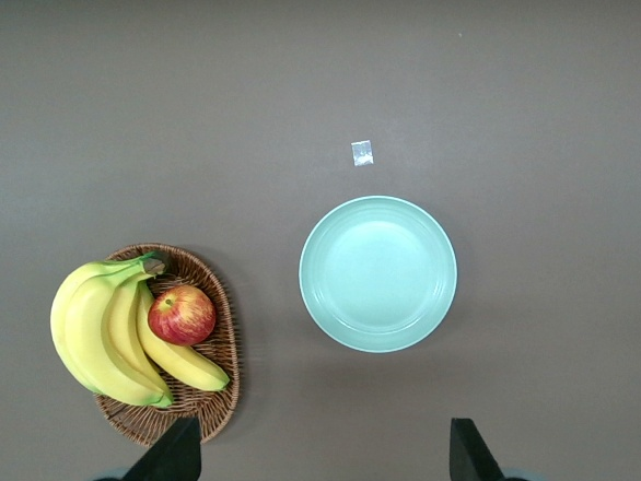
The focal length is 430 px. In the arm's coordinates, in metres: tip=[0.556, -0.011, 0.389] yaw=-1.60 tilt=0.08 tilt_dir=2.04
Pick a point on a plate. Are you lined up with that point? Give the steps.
Plate: at (377, 265)
Spot straight below the gripper: (368, 276)
Error right in the image ≈ 0.014 m
Error up in the image ≈ 0.014 m
Image right, in the arm's axes = (cos(yaw), sin(yaw)) = (cos(-1.60), sin(-1.60)) = (-0.029, -1.000)
Image up, in the arm's axes = (-sin(yaw), cos(yaw)) = (1.000, -0.029)
Move = error right × image right + error up × image up = 0.014 × (-0.029, -1.000) + 0.014 × (1.000, -0.029) = (0.014, -0.014) m
New position = tip + move = (0.556, -0.011) + (0.014, -0.014) = (0.570, -0.025) m
Length of the move = √(0.014² + (-0.014)²) = 0.01980 m
Lined up (within 0.02 m)? 0.01980 < 0.02, so yes
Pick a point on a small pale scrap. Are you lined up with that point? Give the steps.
Small pale scrap: at (363, 157)
Spot straight below the gripper: (368, 276)
Error right in the image ≈ -0.002 m
Error up in the image ≈ 0.151 m
Image right, in the arm's axes = (cos(yaw), sin(yaw)) = (cos(-1.60), sin(-1.60)) = (-0.029, -1.000)
Image up, in the arm's axes = (-sin(yaw), cos(yaw)) = (1.000, -0.029)
Move = error right × image right + error up × image up = -0.002 × (-0.029, -1.000) + 0.151 × (1.000, -0.029) = (0.151, -0.002) m
New position = tip + move = (0.556, -0.011) + (0.151, -0.002) = (0.707, -0.013) m
Length of the move = √(0.151² + (-0.002)²) = 0.151 m
Lined up (within 0.02 m)? 0.151 ≥ 0.02, so no
